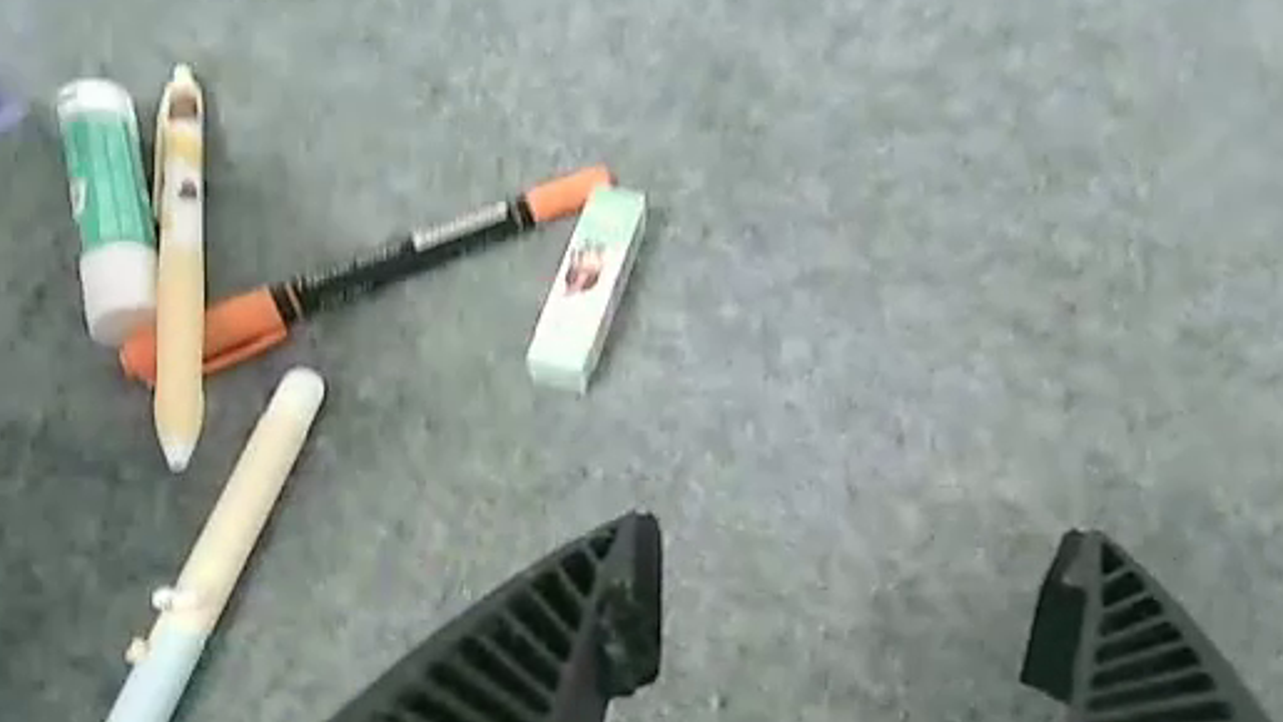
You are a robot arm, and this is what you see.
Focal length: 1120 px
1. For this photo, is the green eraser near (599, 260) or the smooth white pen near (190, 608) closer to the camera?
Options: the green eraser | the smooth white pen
the smooth white pen
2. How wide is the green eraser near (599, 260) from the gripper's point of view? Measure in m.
0.018 m
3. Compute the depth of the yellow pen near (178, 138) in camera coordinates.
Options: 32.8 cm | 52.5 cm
32.8 cm
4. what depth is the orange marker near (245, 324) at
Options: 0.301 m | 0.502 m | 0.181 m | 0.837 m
0.301 m
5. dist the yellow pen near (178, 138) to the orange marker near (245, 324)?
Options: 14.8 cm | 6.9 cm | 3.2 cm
6.9 cm
